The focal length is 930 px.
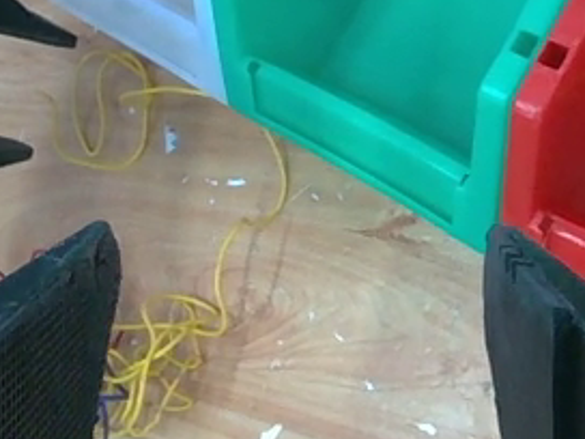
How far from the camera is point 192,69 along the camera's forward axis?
0.36 metres

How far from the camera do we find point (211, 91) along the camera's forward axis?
354mm

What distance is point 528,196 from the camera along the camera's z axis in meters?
0.26

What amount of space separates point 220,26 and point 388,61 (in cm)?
6.9

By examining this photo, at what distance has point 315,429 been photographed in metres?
0.34

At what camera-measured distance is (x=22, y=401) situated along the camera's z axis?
107 millimetres

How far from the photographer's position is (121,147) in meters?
0.42

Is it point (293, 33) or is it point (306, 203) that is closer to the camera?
point (293, 33)

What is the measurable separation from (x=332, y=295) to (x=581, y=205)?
10.2 centimetres

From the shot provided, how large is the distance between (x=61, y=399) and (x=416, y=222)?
22.9 cm

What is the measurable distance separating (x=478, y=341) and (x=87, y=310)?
20.9cm

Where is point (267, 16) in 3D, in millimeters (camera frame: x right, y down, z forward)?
(-9, -73, 326)

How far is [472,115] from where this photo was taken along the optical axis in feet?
1.08

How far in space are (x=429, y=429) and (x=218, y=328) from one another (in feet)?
0.32

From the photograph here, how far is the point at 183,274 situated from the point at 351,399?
0.302 feet

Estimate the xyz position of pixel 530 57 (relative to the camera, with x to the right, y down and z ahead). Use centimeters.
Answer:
(6.4, -4.3, 24.1)

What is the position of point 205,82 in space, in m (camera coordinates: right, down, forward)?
(-0.033, -0.053, 0.354)

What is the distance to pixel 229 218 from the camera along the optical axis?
0.38 m

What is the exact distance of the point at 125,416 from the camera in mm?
384
